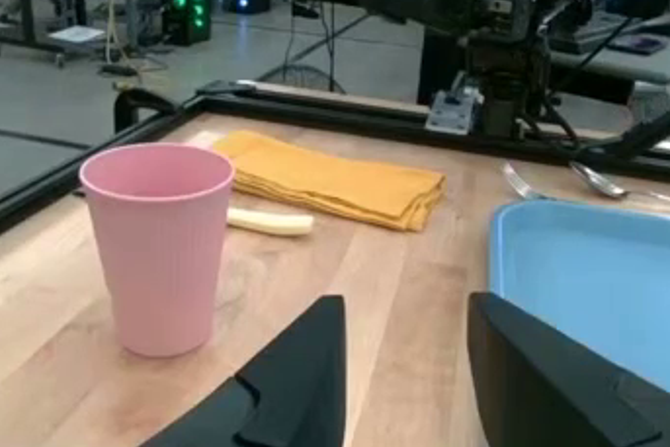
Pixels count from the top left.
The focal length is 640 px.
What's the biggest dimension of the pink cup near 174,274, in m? ~0.126 m
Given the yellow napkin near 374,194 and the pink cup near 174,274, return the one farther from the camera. the yellow napkin
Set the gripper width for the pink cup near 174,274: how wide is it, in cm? ~6.5 cm
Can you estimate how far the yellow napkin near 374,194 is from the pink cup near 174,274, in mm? ~276 mm
